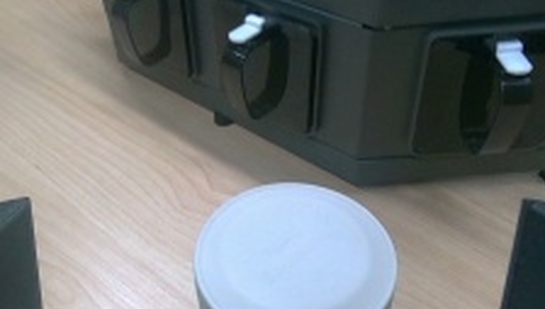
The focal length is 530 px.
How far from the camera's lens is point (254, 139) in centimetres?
42.5

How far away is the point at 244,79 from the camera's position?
1.149ft

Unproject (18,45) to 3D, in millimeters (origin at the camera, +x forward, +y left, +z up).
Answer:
(559, 276, 119)

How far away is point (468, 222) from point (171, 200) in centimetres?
20.1

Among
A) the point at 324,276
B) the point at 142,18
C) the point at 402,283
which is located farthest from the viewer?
the point at 142,18

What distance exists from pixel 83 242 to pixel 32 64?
262 mm

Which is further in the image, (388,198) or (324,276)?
(388,198)

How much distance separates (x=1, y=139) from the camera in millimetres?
433

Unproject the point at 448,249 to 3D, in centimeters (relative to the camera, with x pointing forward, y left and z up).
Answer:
(34.0, -11.0, -6.0)

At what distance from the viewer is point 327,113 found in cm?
35.1

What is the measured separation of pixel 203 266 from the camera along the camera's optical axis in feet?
0.51

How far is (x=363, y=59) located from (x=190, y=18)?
0.14 m

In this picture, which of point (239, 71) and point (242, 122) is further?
point (242, 122)

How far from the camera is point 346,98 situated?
1.094 ft

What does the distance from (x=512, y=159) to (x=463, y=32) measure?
110mm

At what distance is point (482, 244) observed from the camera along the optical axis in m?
0.34

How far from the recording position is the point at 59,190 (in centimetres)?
38.6

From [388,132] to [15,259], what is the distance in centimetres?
28.4

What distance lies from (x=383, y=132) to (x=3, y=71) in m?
0.39

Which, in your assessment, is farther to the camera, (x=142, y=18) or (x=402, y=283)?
(x=142, y=18)

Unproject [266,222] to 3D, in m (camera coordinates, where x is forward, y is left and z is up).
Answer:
(0.166, 0.002, -0.021)

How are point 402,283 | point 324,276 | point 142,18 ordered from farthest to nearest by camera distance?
point 142,18, point 402,283, point 324,276

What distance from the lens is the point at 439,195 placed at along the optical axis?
375 millimetres
